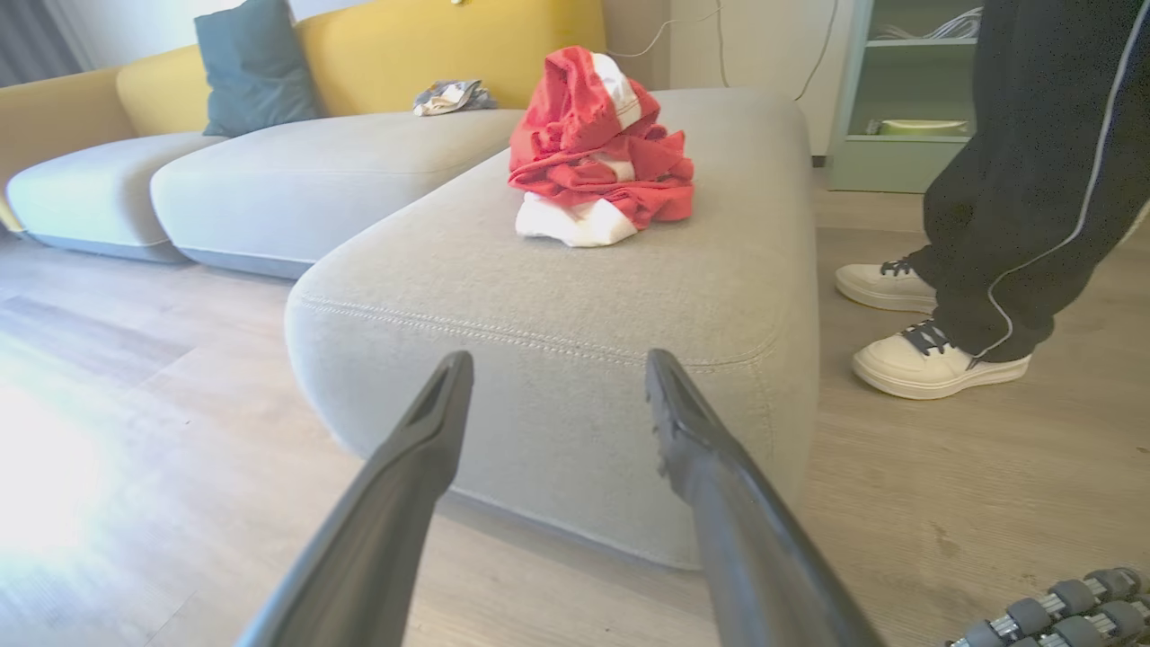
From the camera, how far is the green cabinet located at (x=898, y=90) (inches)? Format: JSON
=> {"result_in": 53.7}
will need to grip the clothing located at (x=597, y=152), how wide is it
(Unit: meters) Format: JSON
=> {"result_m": 0.184}
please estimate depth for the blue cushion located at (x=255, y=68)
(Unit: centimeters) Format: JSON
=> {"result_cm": 136.2}
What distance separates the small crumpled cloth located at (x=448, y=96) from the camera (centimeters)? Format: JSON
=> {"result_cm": 111.7}
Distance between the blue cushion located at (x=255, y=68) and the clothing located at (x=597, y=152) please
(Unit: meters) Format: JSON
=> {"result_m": 1.525}
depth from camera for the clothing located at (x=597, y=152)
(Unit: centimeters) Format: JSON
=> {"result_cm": 42.0}
